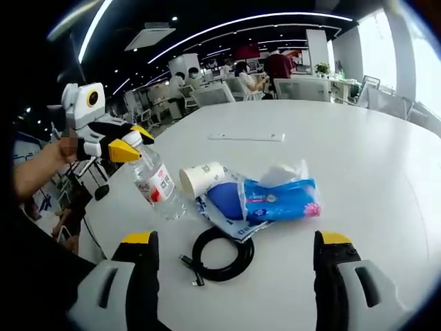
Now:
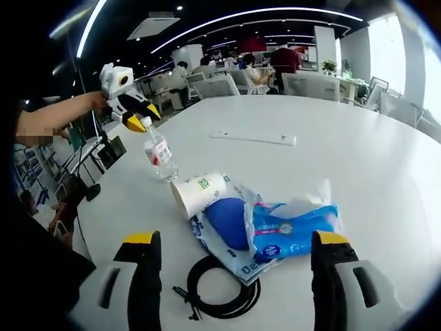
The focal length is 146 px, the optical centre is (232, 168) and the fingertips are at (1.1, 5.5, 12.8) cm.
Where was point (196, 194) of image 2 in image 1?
[200, 177]
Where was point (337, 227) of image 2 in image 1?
[317, 198]
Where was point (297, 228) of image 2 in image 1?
[281, 197]
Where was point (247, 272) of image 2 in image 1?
[241, 233]
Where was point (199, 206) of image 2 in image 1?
[202, 188]
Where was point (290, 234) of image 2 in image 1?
[275, 202]
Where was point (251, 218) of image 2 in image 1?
[243, 189]
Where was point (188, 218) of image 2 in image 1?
[194, 198]
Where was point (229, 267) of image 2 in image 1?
[227, 232]
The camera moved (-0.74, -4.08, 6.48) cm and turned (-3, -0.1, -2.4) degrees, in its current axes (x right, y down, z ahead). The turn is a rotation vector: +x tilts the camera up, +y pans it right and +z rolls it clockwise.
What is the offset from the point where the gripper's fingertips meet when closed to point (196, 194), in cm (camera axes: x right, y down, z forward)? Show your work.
Match in image 1: (200, 177)
Lens distortion: small
Corrected for the turn = (200, 177) rotated by (3, 0.1, 2.4) degrees = (200, 168)
Disparity in y = 168 - 194 = -26 px
Pixels from centre = 168 - 168 = 0 px
Depth = (focal length * move down - pixels from centre * move ahead) / disparity = (146 * (-4.08) - 0 * 6.48) / (-26) = (-595.68 - 0) / (-26) = -595.68 / (-26) = 22.9 cm
Right of the camera ≈ -6.0 cm
Down from the camera ≈ 4.2 cm
From the fingertips = (right, down, depth) - fingertips = (-6.0, 4.2, 22.9) - (1.1, 5.5, 12.8) = (-7.1, -1.3, 10.1) cm
If I closed now, would that point be between the fingertips? no
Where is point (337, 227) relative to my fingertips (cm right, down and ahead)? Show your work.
Match in image 1: (317, 198)
Lens distortion: too large to triangulate
Depth by eye ≈ 15.9 cm
Right of the camera ≈ 15.4 cm
Down from the camera ≈ 8.6 cm
From the fingertips = (right, down, depth) - fingertips = (15.4, 8.6, 15.9) - (1.1, 5.5, 12.8) = (14.3, 3.1, 3.1) cm
If I closed now, would that point be between the fingertips? no
